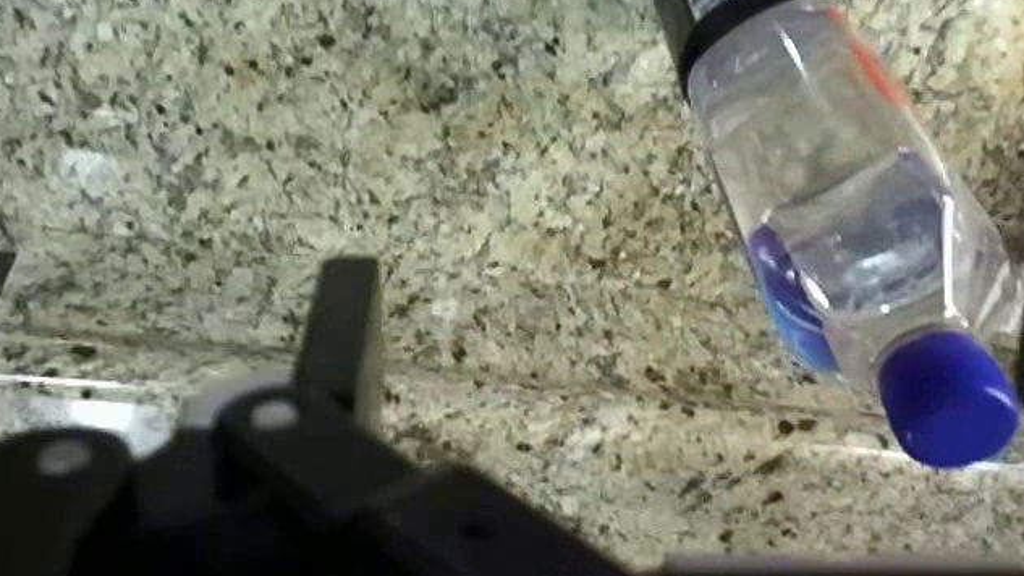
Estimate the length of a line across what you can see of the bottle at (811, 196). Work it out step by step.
Physical size: about 6.0 cm
Edges: (743, 243), (916, 124)
Size in the image = sqrt((916 - 743)^2 + (243 - 124)^2) = 210 px
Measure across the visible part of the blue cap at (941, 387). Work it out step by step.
Physical size: about 3.3 cm
Edges: (916, 336), (978, 460)
Size in the image = sqrt((978 - 916)^2 + (460 - 336)^2) = 139 px
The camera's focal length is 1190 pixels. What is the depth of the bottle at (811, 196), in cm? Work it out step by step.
Depth = focal length * physical size / size in the image = 1190 * 6.0 / 210 = 34.0 cm
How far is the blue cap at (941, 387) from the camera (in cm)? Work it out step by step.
Depth = focal length * physical size / size in the image = 1190 * 3.3 / 139 = 28.3 cm
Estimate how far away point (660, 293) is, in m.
0.662
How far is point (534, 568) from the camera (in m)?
0.087
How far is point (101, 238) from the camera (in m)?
0.622
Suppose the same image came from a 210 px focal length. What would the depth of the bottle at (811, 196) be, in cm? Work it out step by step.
Depth = focal length * physical size / size in the image = 210 * 6.0 / 210 = 6.0 cm
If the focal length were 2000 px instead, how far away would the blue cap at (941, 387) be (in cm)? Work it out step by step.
Depth = focal length * physical size / size in the image = 2000 * 3.3 / 139 = 47.5 cm
